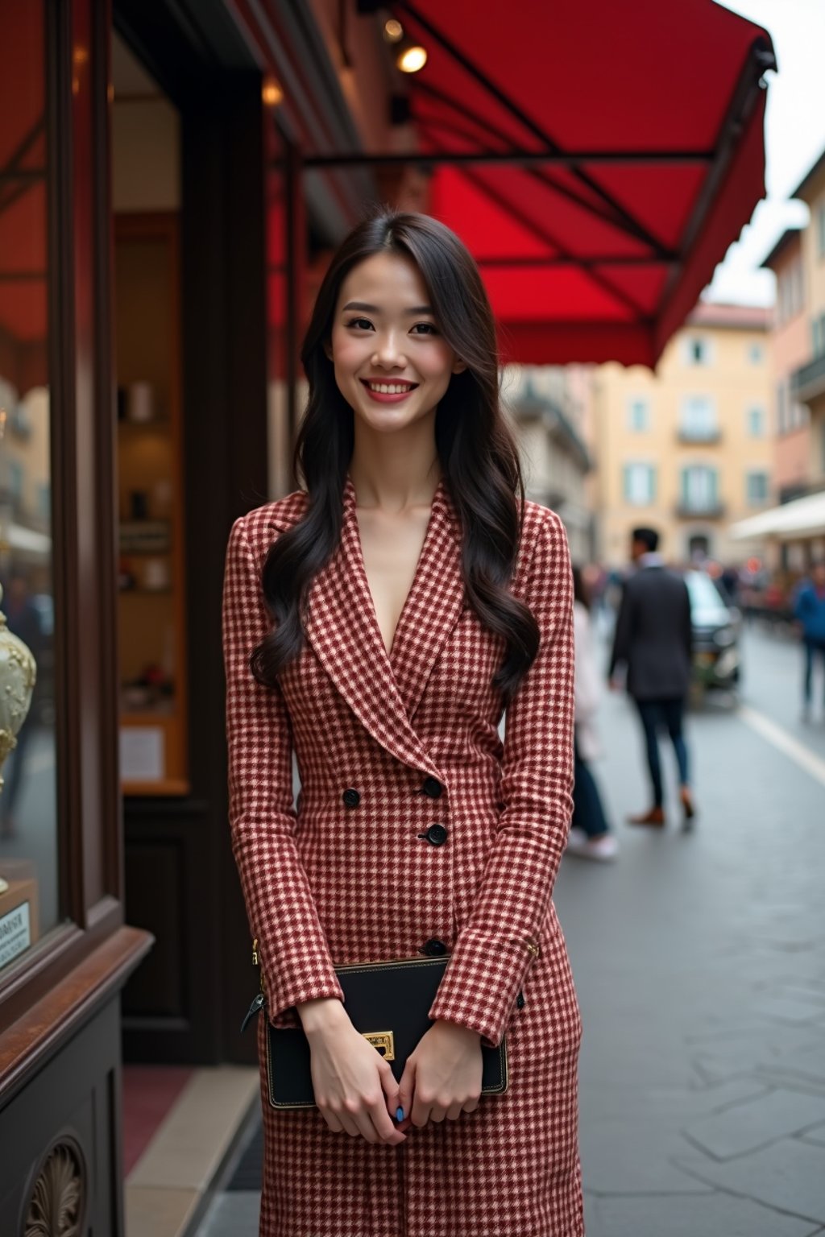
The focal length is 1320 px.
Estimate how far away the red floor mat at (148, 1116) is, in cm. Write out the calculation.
Edges: (127, 1065), (127, 1177)
Actual size ≈ 37.1 cm
Size in the image = 1177 − 1065 = 112 px
Depth = focal length × actual size / size in the image = 1320 × 37.1 / 112 = 437.2 cm
